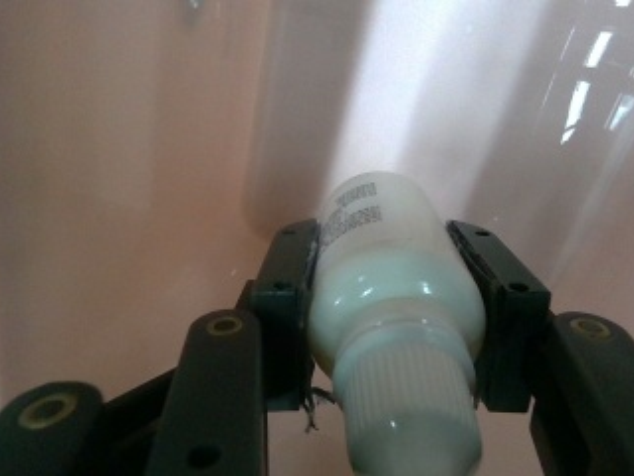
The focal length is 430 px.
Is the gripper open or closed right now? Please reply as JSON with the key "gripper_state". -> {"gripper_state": "closed"}
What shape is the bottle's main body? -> Roughly cylindrical, with rounded shoulders
Would you say the small white bottle at (393, 288) is behind the point at (593, 195), depth-wise, from the camera's view? -> no
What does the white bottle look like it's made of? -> Plastic
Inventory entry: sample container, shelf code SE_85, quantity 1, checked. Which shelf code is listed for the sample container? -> The sample container's shelf code is SE_85.
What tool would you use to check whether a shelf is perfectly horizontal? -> A spirit level
Is the point at (529, 356) less than 60 millimeters away from where the picture was taken? -> no
